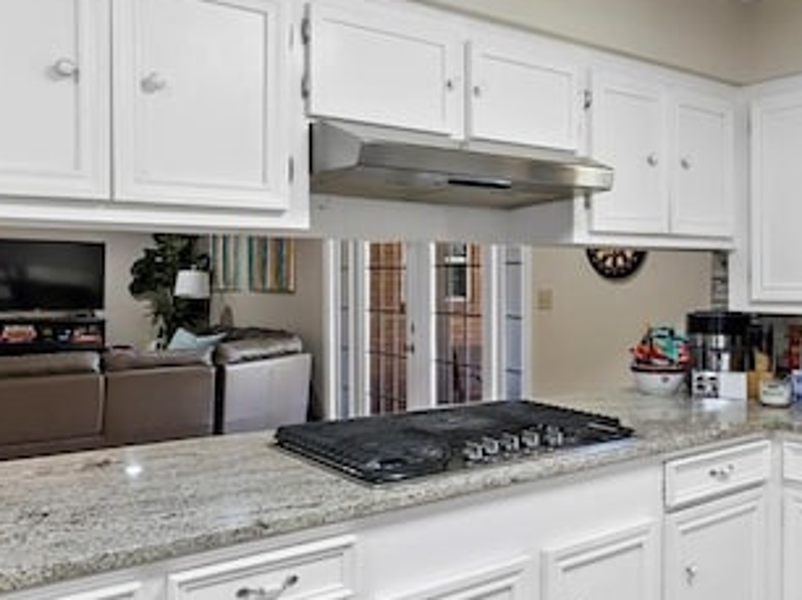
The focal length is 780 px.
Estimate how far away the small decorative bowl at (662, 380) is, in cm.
305.1
